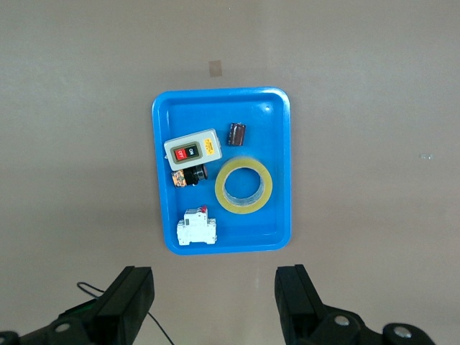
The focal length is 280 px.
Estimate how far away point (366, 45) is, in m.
0.539
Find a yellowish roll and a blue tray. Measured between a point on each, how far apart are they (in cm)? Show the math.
Yellowish roll: at (237, 205), depth ≈ 55.1 cm
Blue tray: at (181, 113), depth ≈ 55.5 cm
Offset in the image plane ≈ 21.4 cm
Depth offset = 55.5 - 55.1 = 0.4 cm
Distance = √(offset in the image plane² + depth offset²) = √(21.4² + 0.4²) = 21.4 cm
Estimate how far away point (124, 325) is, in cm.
12.8
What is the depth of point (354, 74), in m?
0.549
